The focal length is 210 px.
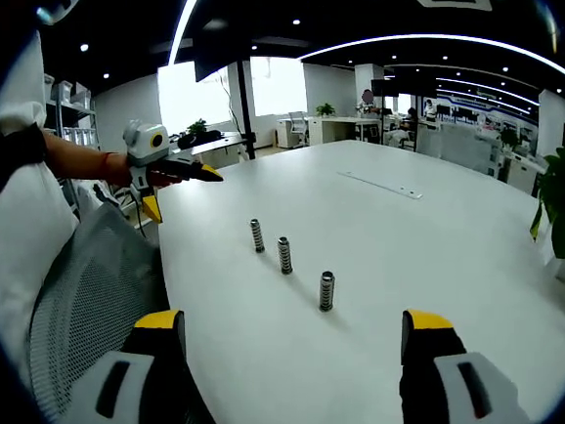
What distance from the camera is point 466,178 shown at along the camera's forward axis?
0.579m

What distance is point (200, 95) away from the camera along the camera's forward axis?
3.825 meters

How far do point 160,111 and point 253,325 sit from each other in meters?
4.827

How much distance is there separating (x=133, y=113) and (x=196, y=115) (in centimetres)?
152.2

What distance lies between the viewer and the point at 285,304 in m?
0.247

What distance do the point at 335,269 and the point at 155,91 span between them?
195.06 inches

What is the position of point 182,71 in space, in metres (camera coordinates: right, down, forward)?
(-2.256, -3.091, 3.382)

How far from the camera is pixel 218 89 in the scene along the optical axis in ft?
12.958

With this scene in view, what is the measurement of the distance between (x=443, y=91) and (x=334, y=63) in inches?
140.66

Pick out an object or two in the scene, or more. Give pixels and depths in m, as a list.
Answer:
- spring (325, 290): 0.211 m

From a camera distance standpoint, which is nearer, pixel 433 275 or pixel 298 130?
pixel 433 275

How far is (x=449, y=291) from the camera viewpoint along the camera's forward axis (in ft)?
0.676

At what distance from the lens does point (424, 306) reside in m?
0.201

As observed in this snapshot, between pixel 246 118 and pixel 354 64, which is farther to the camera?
pixel 354 64

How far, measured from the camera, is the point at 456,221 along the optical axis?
34.7 cm

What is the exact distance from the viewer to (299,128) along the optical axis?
4.527 metres

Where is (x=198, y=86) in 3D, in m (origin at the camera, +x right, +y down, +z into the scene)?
(-1.897, -2.795, 3.714)

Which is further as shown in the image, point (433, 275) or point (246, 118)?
point (246, 118)
